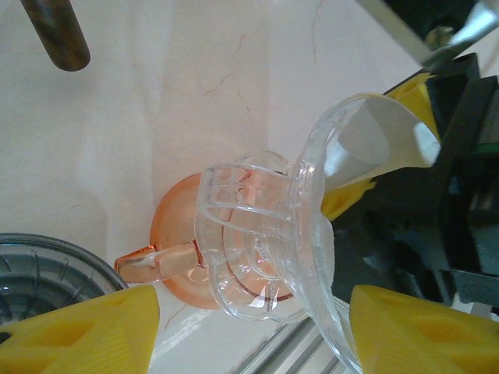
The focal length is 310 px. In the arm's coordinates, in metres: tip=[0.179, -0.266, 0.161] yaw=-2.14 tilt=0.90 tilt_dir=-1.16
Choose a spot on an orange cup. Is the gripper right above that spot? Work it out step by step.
Orange cup: at (175, 227)
Where the gripper would land: (133, 283)
Gap right in the picture ≈ 0.027 m
Gap up in the picture ≈ 0.040 m
Picture right, in the arm's axes = (cos(yaw), sin(yaw)) = (cos(-2.14), sin(-2.14)) = (-0.539, -0.842)
Picture up, in the arm's axes = (-sin(yaw), cos(yaw)) = (0.842, -0.539)
Move = gap right × picture right + gap up × picture up = 0.027 × (-0.539, -0.842) + 0.040 × (0.842, -0.539) = (0.019, -0.044) m
Target = tip + move = (0.179, -0.266) + (0.019, -0.044) = (0.198, -0.310) m
Length of the move = √(0.019² + (-0.044)²) = 0.048 m
Lined up (within 0.02 m)? 0.048 ≥ 0.02, so no
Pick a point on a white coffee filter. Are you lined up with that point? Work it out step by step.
White coffee filter: at (374, 132)
Where the gripper would land: (133, 283)
Gap right in the picture ≈ 0.058 m
Gap up in the picture ≈ 0.065 m
Picture right, in the arm's axes = (cos(yaw), sin(yaw)) = (cos(-2.14), sin(-2.14)) = (-0.539, -0.842)
Picture up, in the arm's axes = (-sin(yaw), cos(yaw)) = (0.842, -0.539)
Move = gap right × picture right + gap up × picture up = 0.058 × (-0.539, -0.842) + 0.065 × (0.842, -0.539) = (0.023, -0.084) m
Target = tip + move = (0.179, -0.266) + (0.023, -0.084) = (0.202, -0.350) m
Length of the move = √(0.023² + (-0.084)²) = 0.087 m
Lined up (within 0.02 m)? 0.087 ≥ 0.02, so no
